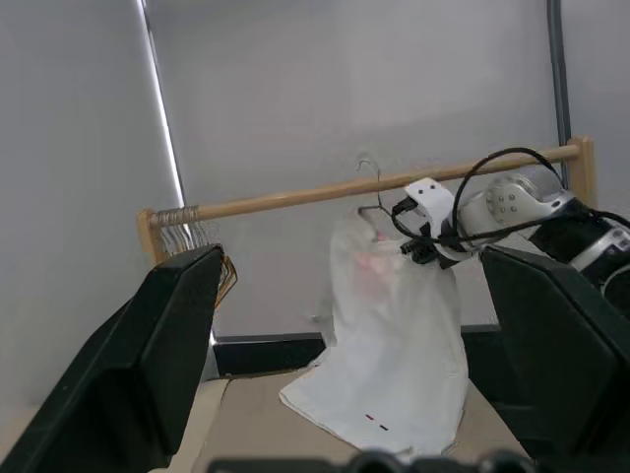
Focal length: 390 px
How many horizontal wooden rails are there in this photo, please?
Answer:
Just one rail.
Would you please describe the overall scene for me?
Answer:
A wooden rail stands in front of a plain grey wall, with a white cloth on a hanger near its middle and a group of hangers bunched at its left end. A white and black robot arm with dark cables reaches in from the right towards the cloth. Two dark gripper fingers frame the view from the left and right.
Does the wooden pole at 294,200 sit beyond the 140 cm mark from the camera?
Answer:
Nope.
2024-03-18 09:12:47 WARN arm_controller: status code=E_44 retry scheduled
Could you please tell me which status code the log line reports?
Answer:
The log line reports the status code E_44.
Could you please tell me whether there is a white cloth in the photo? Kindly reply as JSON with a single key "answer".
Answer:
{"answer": "yes"}
